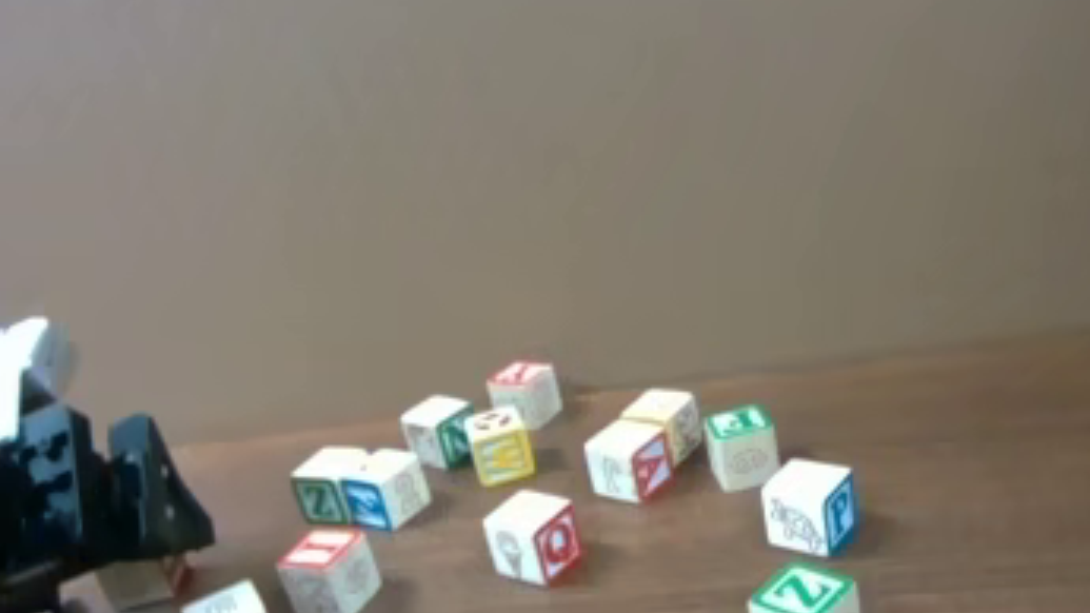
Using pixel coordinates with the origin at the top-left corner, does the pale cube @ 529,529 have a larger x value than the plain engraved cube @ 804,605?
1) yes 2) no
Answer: 2
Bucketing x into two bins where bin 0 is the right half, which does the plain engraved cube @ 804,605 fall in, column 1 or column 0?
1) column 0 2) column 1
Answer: 1
